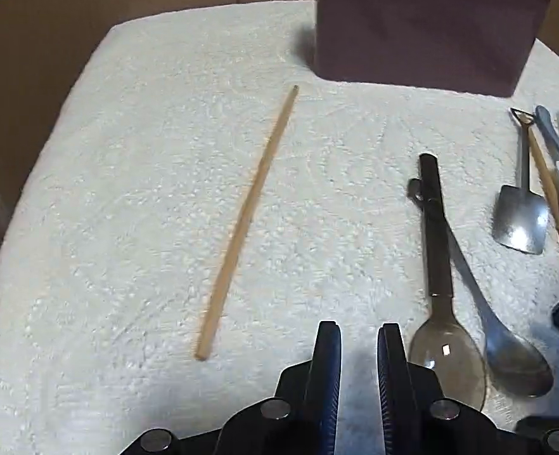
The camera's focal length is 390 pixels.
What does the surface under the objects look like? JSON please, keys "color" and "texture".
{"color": "white", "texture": "bumpy, embossed-looking"}
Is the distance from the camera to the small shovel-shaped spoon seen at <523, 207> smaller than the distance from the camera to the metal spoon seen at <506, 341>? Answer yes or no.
No
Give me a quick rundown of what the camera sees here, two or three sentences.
A black two-fingered gripper reaches in from the bottom over a white textured surface. A light wooden stick lies by itself on the left, while spoons and a small shovel-shaped utensil are on the right. A dark maroon box stands at the back.
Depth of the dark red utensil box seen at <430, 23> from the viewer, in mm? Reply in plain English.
Estimated at 243 millimeters.
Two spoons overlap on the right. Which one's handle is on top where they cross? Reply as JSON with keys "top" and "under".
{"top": "spoon with the thick dark handle", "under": "thinner metal spoon"}
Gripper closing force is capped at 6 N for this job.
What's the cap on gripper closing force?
The gripper closing force is capped at 6 N.
